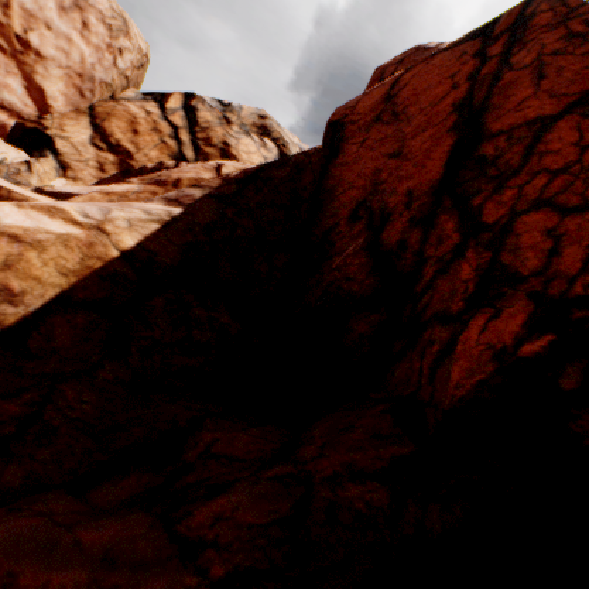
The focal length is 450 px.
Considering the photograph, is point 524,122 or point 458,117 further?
point 458,117

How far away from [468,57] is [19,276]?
11241mm

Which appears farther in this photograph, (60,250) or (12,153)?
(12,153)

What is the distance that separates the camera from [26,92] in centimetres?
3118

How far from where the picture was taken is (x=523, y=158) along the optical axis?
8.21 metres

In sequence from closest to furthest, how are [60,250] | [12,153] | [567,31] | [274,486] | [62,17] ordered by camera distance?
[274,486] < [60,250] < [567,31] < [12,153] < [62,17]

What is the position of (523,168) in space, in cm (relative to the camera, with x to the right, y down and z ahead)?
(408, -224, 809)

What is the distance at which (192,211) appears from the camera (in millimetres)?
10720

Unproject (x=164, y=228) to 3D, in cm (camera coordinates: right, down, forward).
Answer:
(-277, -141, 966)

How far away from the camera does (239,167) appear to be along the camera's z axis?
635 inches

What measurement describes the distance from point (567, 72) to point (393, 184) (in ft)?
12.6

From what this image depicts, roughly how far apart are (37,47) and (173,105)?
980 cm

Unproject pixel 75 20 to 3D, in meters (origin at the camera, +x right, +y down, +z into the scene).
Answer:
(-15.76, -19.70, 32.91)

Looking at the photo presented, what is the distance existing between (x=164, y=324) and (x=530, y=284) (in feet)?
21.5

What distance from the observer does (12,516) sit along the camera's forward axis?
492 centimetres

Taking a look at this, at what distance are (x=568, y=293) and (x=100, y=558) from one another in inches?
256

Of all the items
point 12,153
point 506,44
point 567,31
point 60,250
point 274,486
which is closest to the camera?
point 274,486

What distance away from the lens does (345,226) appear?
11.1 metres

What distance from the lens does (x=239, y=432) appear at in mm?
7042

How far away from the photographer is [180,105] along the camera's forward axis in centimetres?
3717

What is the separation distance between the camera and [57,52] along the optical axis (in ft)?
106

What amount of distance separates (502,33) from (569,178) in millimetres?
5817

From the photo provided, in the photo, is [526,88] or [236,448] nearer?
[236,448]
